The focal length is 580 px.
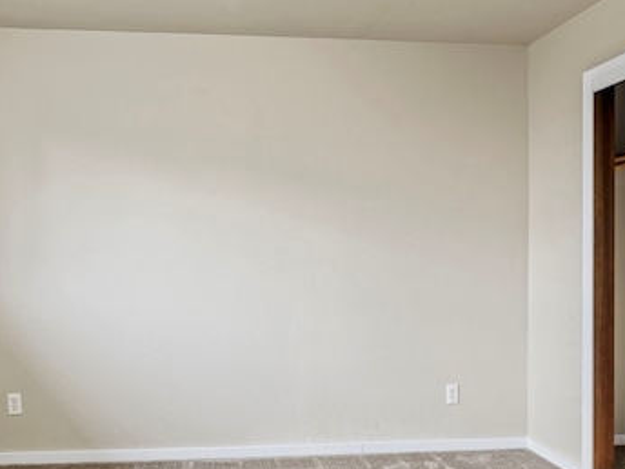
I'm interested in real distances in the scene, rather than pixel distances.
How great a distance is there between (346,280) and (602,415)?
1460 mm

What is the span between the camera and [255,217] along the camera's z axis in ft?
10.9

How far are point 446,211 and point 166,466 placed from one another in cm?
217

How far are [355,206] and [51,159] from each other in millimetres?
1732

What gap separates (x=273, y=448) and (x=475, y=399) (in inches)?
49.0

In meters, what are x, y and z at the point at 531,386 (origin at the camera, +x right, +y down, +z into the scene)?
(1.29, 0.91, 3.57)

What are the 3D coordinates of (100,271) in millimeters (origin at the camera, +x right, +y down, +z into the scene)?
(-1188, 209, 3121)

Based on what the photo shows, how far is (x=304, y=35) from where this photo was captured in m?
3.39

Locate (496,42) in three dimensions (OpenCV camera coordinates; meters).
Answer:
(1.05, -1.10, 3.65)

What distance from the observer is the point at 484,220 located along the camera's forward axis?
3604 mm

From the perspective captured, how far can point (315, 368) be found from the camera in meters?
3.35

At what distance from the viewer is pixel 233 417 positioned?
3.23 m

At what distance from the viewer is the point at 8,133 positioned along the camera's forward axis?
3.06 metres

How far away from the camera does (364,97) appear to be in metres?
3.49

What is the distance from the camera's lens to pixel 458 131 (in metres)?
3.60

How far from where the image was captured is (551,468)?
3223 millimetres

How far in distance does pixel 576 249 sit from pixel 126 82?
8.46ft

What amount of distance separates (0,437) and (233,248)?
1.68m
